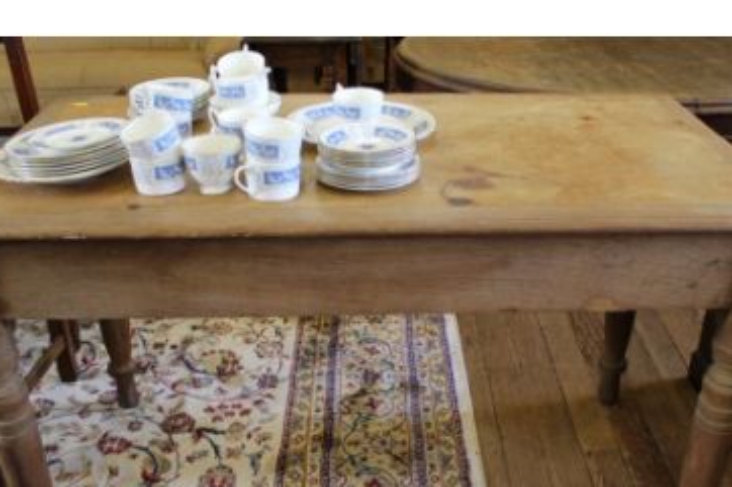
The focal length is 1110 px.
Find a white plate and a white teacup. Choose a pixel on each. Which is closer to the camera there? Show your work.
White plate: pixel (389, 110), depth ≈ 200.4 cm
White teacup: pixel (269, 180), depth ≈ 167.1 cm
Depths: 167.1 < 200.4
Answer: white teacup
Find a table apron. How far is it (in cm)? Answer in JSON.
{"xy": [364, 275], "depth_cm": 168.7}
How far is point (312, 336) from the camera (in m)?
2.746
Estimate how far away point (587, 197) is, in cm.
168.5
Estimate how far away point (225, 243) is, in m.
1.655
